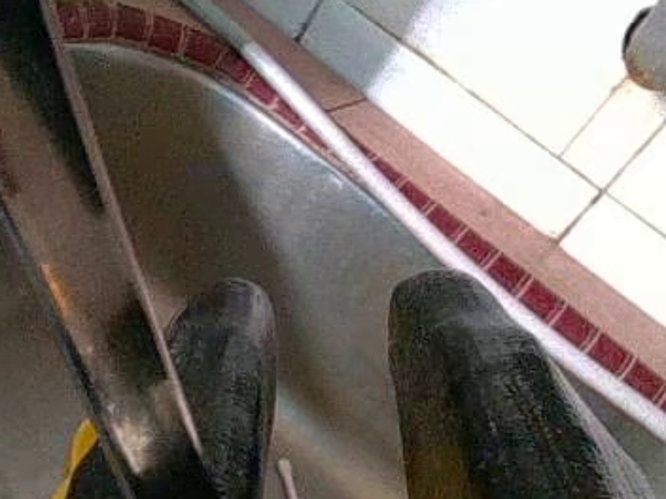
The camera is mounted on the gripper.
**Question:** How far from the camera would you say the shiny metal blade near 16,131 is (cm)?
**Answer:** 4.7

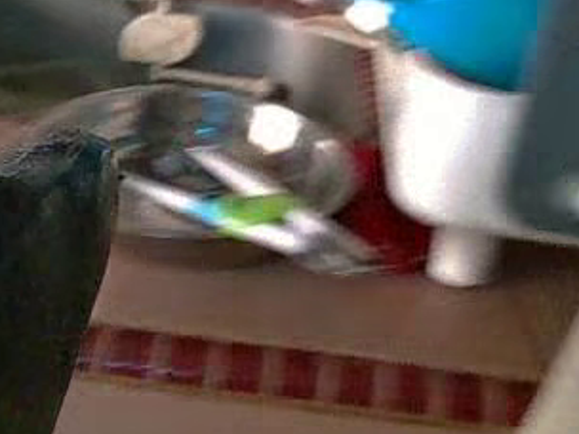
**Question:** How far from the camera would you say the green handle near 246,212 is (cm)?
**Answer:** 27.9

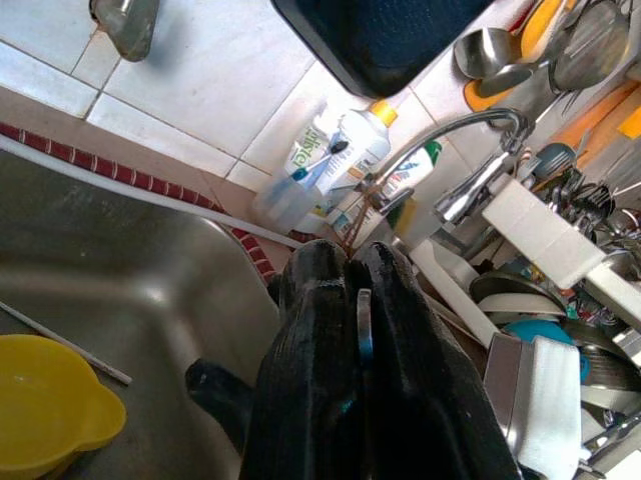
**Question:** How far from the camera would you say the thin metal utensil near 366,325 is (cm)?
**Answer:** 7.1

